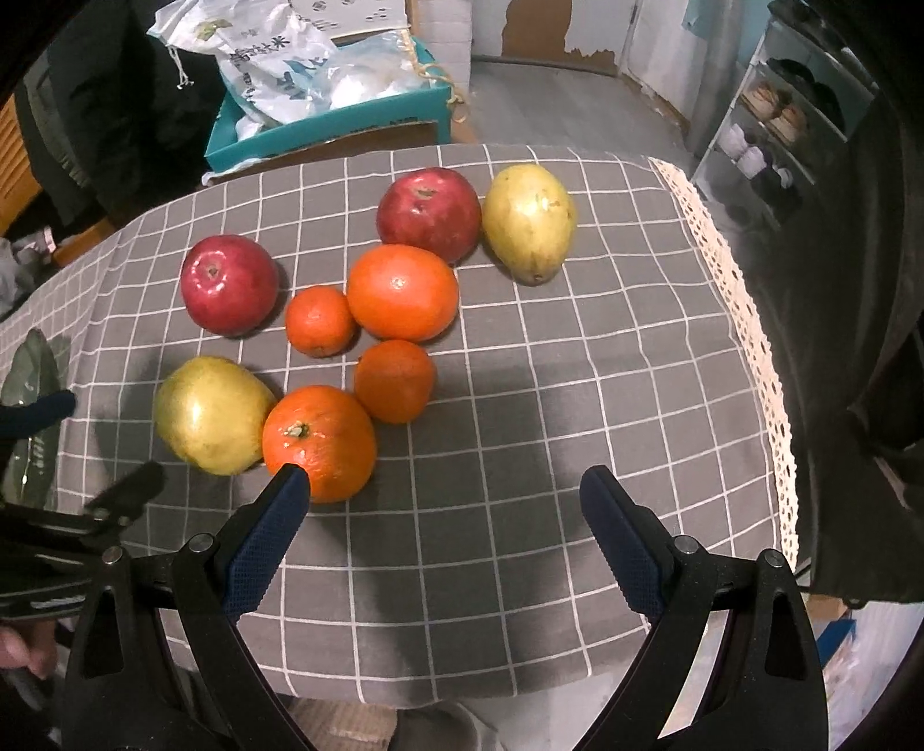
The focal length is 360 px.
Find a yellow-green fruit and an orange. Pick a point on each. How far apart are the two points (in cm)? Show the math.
Yellow-green fruit: at (213, 408), depth: about 15.7 cm
Orange: at (402, 290), depth: about 18.1 cm
Offset in the image plane: about 11.6 cm
Depth offset = 18.1 - 15.7 = 2.4 cm
Total distance = sqrt(offset in the image plane^2 + depth offset^2) = sqrt(11.6^2 + 2.4^2) = 11.8 cm
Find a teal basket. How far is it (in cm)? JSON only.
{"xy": [425, 105], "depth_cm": 37.3}
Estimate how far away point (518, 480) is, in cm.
19.6
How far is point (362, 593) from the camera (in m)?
0.163
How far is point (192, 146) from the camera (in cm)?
44.8
